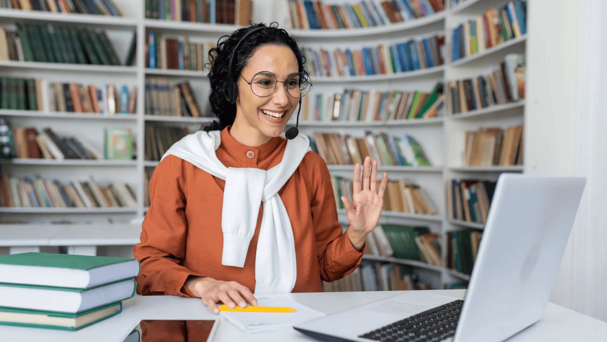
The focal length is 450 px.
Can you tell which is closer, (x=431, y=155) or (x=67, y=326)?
(x=67, y=326)

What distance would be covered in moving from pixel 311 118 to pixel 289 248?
2582 mm

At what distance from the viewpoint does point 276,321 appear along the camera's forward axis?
83 centimetres

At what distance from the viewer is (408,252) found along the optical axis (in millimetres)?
3438

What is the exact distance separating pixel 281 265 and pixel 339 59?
2.80m

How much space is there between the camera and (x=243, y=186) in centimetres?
125

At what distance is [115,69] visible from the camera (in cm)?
349

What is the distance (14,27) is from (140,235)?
10.6 ft

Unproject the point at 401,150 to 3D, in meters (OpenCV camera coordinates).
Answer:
(0.77, -0.16, 3.59)

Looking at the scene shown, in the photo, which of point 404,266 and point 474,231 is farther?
point 404,266

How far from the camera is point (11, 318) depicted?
801mm

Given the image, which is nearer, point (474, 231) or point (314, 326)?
point (314, 326)

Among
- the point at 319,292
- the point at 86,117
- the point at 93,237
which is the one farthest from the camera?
the point at 86,117

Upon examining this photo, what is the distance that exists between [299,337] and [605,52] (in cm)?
193

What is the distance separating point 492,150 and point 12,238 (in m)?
2.71

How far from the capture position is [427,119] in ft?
11.1

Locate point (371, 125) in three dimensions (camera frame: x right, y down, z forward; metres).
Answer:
(0.57, -0.38, 3.76)

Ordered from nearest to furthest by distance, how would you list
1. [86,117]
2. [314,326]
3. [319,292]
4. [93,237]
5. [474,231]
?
1. [314,326]
2. [319,292]
3. [93,237]
4. [474,231]
5. [86,117]

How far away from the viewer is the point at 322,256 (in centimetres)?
142

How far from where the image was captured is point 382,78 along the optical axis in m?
3.65

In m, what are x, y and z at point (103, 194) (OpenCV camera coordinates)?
(-1.56, 0.18, 3.55)

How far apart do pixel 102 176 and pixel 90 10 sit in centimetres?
129

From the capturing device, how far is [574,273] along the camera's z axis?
2.03m
